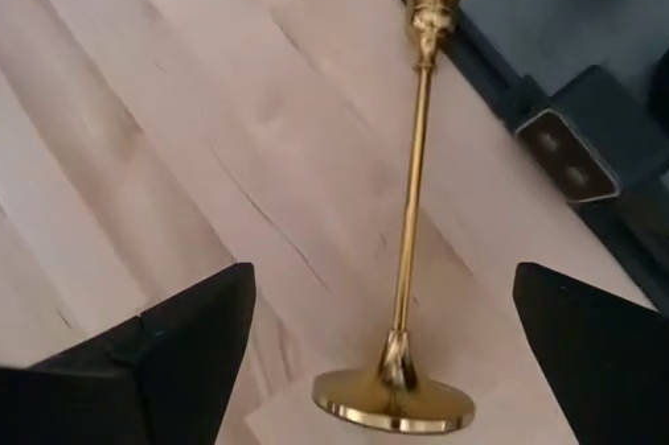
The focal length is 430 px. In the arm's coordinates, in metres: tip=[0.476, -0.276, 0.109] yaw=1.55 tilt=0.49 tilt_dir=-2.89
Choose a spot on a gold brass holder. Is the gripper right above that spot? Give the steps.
Gold brass holder: pixel (382, 398)
Where the gripper would land: (400, 277)
Gap right in the picture ≈ -0.006 m
Gap up in the picture ≈ -0.044 m
Picture right, in the arm's axes = (cos(yaw), sin(yaw)) = (cos(1.55), sin(1.55)) = (0.021, 1.000)
Picture up, in the arm's axes = (-sin(yaw), cos(yaw)) = (-1.000, 0.021)
Move = gap right × picture right + gap up × picture up = -0.006 × (0.021, 1.000) + (-0.044) × (-1.000, 0.021) = (0.044, -0.007) m
Goal = tip + move = (0.476, -0.276) + (0.044, -0.007) = (0.520, -0.283) m
Distance to move = √(0.044² + (-0.007)²) = 0.045 m
Lined up (within 0.02 m)? 0.045 ≥ 0.02, so no
